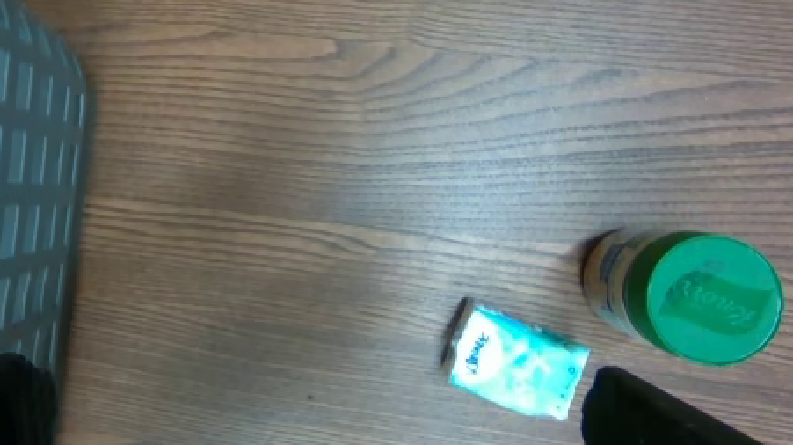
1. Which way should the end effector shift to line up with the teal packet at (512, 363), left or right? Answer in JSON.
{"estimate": "right"}
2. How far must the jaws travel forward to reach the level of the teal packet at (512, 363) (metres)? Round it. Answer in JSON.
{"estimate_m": 0.19}
